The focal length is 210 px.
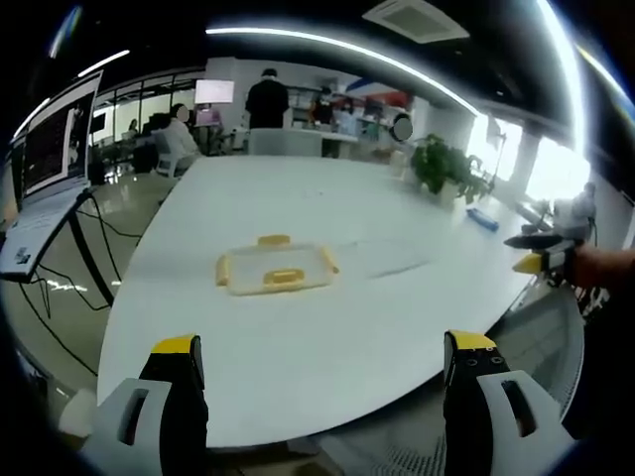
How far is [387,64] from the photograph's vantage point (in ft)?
10.958

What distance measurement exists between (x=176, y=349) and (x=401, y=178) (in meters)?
1.208

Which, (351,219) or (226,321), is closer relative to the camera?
(226,321)

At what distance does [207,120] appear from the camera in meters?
2.304

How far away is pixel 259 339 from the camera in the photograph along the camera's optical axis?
0.774ft

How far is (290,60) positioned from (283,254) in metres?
5.158

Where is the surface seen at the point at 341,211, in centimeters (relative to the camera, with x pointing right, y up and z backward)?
(5.2, 7.6, -59.3)

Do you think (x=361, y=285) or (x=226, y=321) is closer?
(x=226, y=321)

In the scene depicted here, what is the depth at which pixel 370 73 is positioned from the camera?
3.789 m

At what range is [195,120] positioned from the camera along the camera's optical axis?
222.8 cm

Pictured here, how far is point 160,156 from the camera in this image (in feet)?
5.591

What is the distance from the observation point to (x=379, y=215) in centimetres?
61.3

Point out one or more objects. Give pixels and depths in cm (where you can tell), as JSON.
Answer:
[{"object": "clear flat lid", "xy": [390, 260]}, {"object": "white table", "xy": [298, 337], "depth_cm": 24.9}, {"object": "clear plastic food container", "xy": [275, 270]}, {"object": "stand", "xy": [84, 249]}]

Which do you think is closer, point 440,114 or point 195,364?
point 195,364

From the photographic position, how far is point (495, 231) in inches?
28.60

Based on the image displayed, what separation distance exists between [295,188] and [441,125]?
6148 millimetres

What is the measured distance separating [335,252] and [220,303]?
0.790 ft

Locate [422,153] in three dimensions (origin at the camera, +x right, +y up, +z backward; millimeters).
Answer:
(444, 383, -816)
